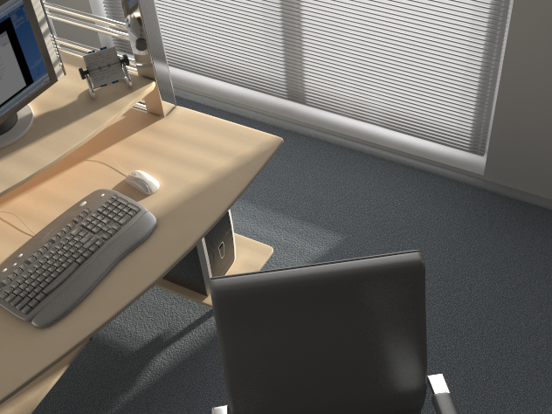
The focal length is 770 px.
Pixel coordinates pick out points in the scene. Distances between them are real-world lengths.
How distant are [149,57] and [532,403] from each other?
5.60 feet

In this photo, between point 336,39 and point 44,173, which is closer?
point 44,173

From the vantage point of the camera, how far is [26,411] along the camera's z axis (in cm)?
242

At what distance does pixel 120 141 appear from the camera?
2.55 meters

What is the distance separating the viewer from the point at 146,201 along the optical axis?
236 centimetres

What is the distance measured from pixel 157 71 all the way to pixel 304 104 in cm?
122

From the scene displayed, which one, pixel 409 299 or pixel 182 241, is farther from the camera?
pixel 182 241

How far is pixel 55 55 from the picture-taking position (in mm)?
2411

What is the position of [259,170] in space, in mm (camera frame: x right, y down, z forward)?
(-50, -114, 2423)

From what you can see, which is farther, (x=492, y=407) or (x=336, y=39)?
(x=336, y=39)

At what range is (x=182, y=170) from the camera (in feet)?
8.00

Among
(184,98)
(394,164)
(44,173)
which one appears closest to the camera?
(44,173)

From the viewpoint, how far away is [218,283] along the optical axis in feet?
5.68

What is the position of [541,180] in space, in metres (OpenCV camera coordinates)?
(1.09, -0.11, 3.14)

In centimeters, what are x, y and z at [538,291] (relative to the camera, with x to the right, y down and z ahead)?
(100, 32, 292)

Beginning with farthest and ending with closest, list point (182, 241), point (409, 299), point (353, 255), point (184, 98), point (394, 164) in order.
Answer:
point (184, 98) → point (394, 164) → point (353, 255) → point (182, 241) → point (409, 299)

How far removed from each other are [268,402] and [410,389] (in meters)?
0.35

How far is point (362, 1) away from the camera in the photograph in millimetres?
3041

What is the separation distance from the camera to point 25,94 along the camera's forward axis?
2.35 metres

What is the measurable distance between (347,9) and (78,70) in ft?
3.75

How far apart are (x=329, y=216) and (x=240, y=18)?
3.20 feet

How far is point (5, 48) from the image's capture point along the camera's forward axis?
7.30 feet

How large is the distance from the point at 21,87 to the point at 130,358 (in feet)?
3.50
